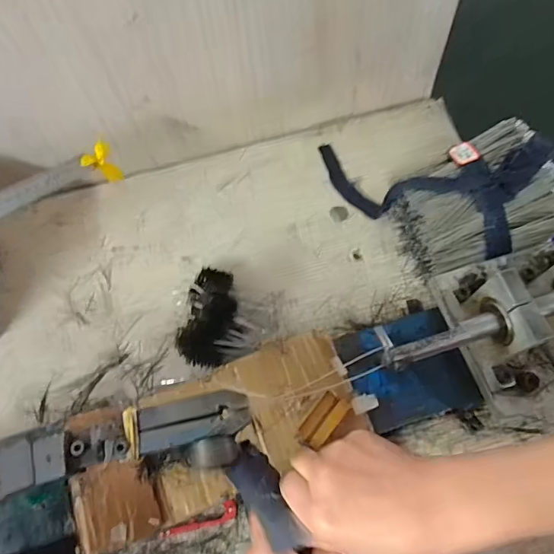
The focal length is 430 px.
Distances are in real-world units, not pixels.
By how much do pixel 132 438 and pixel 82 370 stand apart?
0.715ft

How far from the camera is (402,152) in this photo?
616mm

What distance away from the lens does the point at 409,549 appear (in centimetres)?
27.1

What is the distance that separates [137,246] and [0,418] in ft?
0.81

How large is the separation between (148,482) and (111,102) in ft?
1.36

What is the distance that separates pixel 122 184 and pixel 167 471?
38.1 centimetres

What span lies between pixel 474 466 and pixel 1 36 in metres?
0.55

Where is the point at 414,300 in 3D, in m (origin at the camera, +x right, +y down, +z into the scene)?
(0.164, 0.028, 0.517)

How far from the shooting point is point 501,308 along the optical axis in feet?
1.14

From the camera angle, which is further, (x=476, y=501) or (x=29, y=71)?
(x=29, y=71)

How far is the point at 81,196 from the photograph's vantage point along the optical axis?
59.1 cm

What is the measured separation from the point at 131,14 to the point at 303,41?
20.0cm

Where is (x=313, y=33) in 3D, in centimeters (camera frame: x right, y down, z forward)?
(4.4, -29.2, 51.8)

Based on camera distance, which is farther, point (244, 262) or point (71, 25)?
point (244, 262)

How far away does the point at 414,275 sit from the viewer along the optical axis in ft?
1.74

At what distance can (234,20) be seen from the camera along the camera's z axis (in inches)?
18.70

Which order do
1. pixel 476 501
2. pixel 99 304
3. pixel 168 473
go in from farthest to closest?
pixel 99 304
pixel 168 473
pixel 476 501

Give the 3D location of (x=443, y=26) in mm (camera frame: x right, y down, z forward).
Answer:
(213, -321, 554)

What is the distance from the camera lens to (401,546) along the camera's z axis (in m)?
0.27

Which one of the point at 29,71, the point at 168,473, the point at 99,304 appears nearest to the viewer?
the point at 168,473

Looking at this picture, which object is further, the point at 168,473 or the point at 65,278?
the point at 65,278

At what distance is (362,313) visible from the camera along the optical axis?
51.4 cm

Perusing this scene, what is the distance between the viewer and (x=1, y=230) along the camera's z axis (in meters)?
0.57
